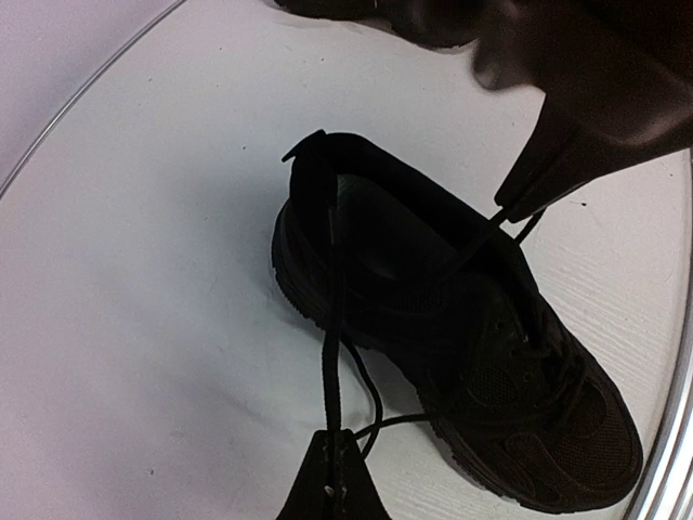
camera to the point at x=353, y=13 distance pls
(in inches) Along the camera's viewing axis, the point at x=353, y=13 is 14.0 in out.
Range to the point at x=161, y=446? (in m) The camera sees the point at x=161, y=446 at a depth of 0.220 m.
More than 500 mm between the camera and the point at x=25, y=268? no
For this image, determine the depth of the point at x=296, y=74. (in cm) The estimated depth of the point at x=296, y=74 from the camera is 34.0 cm.
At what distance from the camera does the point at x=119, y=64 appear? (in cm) Along the camera's viewing axis, the point at x=119, y=64 is 38.6 cm out.
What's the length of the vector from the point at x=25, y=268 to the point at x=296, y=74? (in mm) The distance from the point at x=25, y=268 to the point at x=296, y=74 is 344 mm.
